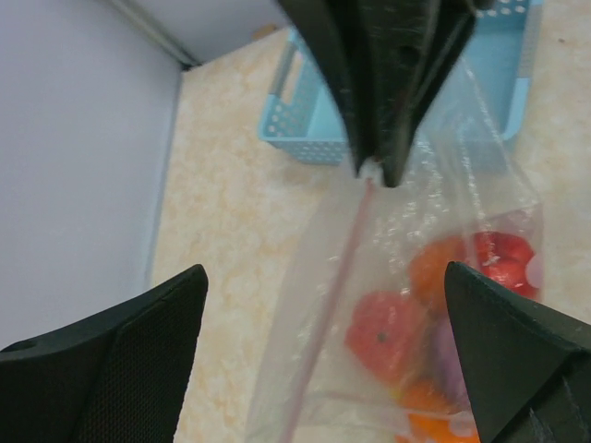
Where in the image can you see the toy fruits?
[384,335]

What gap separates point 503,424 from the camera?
98 mm

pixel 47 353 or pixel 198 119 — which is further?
pixel 198 119

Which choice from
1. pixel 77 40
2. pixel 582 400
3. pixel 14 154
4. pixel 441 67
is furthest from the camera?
pixel 77 40

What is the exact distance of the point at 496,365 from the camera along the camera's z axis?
0.10 m

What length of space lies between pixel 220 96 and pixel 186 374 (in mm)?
636

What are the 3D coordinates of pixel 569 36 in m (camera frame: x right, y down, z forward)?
(0.299, -0.202, 0.408)

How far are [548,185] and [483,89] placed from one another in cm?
13.7

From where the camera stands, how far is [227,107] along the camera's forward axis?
2.222 ft

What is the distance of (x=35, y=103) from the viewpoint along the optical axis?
1.881 ft

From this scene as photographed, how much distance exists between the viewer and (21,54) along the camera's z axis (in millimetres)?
571

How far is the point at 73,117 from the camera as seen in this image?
61.8 centimetres

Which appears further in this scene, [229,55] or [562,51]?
[229,55]

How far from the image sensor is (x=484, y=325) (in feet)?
0.36

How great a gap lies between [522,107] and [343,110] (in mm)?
254

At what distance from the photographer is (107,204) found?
0.64 meters

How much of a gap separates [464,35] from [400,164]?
2.27 inches

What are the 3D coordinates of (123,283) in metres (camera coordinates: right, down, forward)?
(-0.264, 0.096, 0.636)
